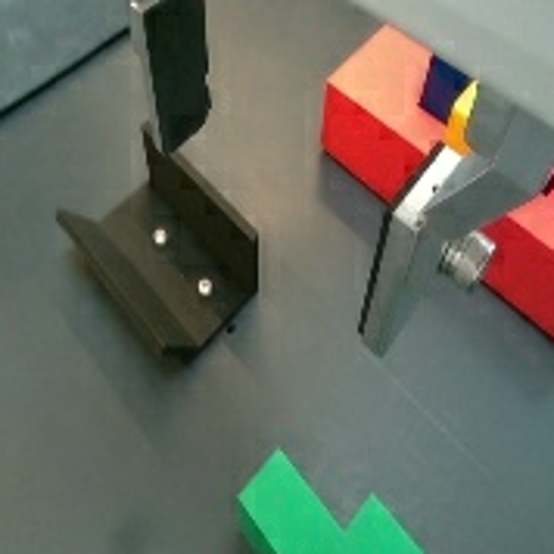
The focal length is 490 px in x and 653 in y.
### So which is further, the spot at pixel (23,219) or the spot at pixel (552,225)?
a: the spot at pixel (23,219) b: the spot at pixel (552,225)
a

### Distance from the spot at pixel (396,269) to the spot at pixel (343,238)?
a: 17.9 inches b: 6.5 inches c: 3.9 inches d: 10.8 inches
d

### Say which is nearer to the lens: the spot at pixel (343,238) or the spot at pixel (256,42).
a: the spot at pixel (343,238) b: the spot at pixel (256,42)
a

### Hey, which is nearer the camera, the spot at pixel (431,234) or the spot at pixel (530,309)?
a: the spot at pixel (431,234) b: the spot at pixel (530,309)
a

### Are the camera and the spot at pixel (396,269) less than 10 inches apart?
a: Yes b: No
a

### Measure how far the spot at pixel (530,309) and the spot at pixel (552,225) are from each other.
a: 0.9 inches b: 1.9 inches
b

